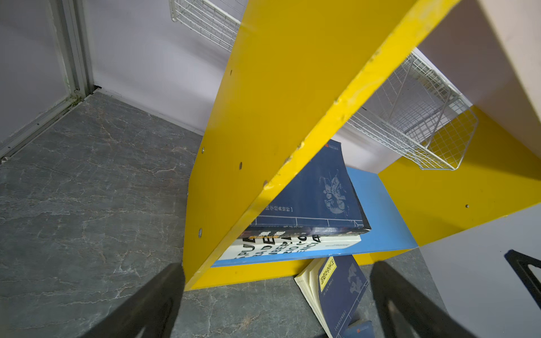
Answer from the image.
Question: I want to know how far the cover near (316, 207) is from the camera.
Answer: The depth is 237 millimeters.

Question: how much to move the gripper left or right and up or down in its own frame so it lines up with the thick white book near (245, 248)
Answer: To line the gripper up with the thick white book near (245, 248) in its own frame, it should move 29 millimeters left and 79 millimeters down.

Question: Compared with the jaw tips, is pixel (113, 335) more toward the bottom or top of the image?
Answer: Pixel (113, 335) is closer to the bottom edge than the jaw tips.

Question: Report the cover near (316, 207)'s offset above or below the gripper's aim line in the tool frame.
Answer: The up/down offset of the cover near (316, 207) from the tool axis, in the end effector's frame, is 61 millimeters down.

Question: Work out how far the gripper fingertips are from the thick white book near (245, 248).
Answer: Around 120 millimeters to the thick white book near (245, 248).

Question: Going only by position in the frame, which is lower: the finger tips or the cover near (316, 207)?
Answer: The finger tips are lower in the frame.

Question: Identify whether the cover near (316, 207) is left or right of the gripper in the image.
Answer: Going by the photo, right.

